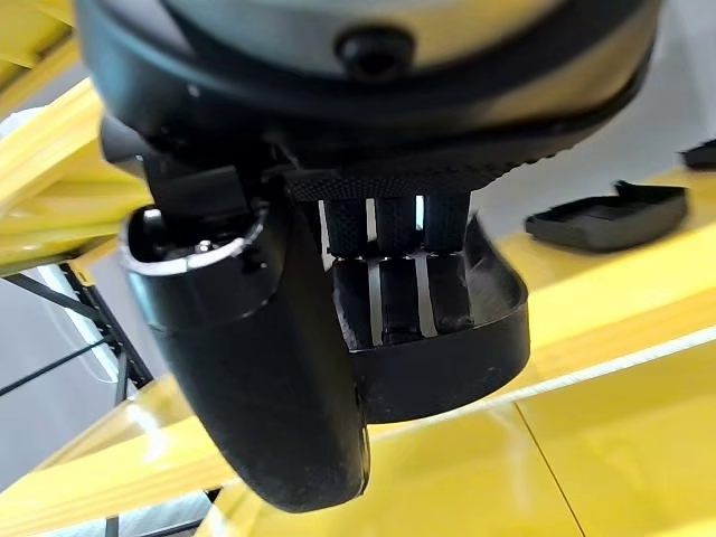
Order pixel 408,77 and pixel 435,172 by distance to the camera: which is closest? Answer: pixel 408,77
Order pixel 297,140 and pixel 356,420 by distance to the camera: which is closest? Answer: pixel 297,140
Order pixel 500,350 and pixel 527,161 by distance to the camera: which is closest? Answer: pixel 527,161
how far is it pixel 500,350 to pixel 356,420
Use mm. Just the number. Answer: 44
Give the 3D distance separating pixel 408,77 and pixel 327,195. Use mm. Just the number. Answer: 33
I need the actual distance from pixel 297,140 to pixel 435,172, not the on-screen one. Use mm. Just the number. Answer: 31
